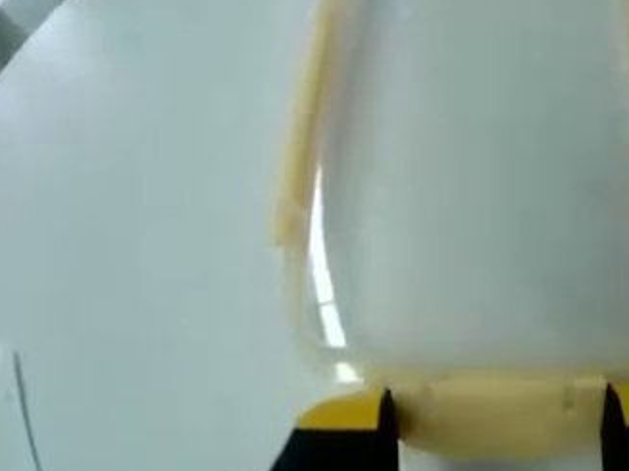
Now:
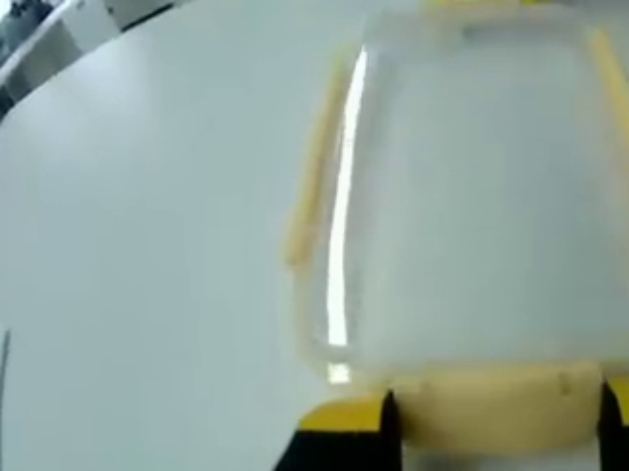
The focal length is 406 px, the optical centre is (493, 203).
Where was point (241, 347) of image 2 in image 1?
[246, 344]
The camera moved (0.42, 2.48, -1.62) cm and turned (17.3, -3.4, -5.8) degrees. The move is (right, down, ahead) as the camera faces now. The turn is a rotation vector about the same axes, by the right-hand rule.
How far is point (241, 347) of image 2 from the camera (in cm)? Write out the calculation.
Same point in image 1: (246, 344)
Lens distortion: too large to triangulate
Depth ≈ 12.8 cm
